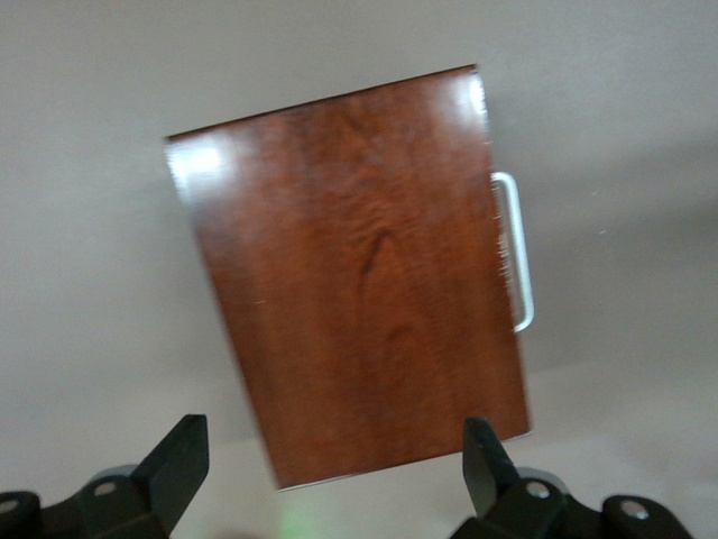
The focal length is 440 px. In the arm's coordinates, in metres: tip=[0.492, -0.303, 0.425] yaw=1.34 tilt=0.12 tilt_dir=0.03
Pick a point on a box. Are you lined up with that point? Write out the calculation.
Box: pixel (359, 270)
Going straight down, the gripper lands at: (342, 294)
Error right in the image ≈ 0.016 m
Error up in the image ≈ 0.021 m
Image right, in the arm's axes = (cos(yaw), sin(yaw)) = (cos(1.34), sin(1.34)) = (0.229, 0.973)
Image up, in the arm's axes = (-sin(yaw), cos(yaw)) = (-0.973, 0.229)
Move = error right × image right + error up × image up = 0.016 × (0.229, 0.973) + 0.021 × (-0.973, 0.229) = (-0.017, 0.020) m
Goal = tip + move = (0.492, -0.303) + (-0.017, 0.020) = (0.475, -0.283) m
Distance to move = √((-0.017)² + 0.020²) = 0.026 m
Lined up (within 0.02 m)? 0.026 ≥ 0.02, so no
